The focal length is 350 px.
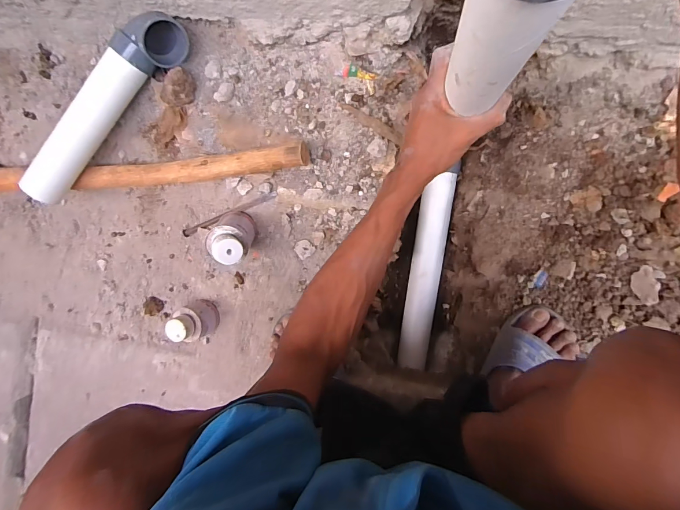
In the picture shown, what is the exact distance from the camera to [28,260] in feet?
2.438

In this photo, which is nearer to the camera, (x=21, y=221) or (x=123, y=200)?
(x=123, y=200)

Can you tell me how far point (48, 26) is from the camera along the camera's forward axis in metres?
0.576

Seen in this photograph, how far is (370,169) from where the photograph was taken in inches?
22.85

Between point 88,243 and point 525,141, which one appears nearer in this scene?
point 525,141

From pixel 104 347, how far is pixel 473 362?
72.2 centimetres

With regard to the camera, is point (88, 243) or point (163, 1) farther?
point (88, 243)

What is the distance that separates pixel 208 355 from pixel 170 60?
1.679 ft

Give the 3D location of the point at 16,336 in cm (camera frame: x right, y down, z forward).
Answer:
(-70.3, 17.6, 76.9)

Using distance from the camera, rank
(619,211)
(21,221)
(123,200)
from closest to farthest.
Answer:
(619,211)
(123,200)
(21,221)

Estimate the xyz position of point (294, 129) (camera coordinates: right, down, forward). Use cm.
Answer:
(-7.5, -20.3, 57.4)

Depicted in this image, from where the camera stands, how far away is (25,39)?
0.591m

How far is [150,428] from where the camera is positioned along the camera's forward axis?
0.888 feet

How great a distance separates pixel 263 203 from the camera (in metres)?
0.608

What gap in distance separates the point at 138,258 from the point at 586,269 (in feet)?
2.560

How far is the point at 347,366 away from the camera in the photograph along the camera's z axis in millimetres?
634

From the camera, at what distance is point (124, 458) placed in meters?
0.236

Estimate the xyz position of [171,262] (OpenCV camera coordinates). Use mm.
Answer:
(-322, 15, 676)

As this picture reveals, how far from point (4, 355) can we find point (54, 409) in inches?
6.49

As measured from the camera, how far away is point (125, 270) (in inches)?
27.62

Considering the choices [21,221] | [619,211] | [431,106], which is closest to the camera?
[431,106]

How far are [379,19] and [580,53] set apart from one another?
26.9 cm

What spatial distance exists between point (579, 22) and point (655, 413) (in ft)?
1.478
